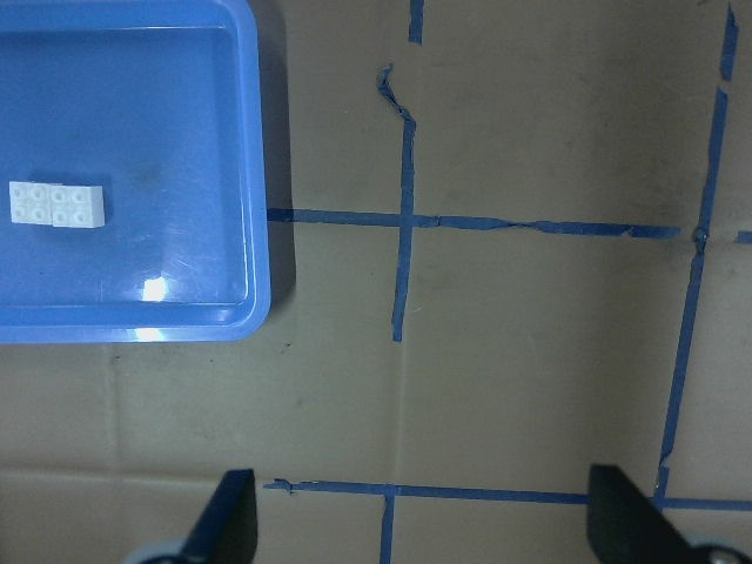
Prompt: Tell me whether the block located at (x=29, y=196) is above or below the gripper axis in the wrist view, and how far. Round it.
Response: 9 cm up

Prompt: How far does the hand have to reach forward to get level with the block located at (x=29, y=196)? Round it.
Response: around 27 cm

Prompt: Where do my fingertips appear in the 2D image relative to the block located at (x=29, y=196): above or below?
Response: below

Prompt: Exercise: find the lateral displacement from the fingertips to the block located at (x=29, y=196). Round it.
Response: 28 cm to the left

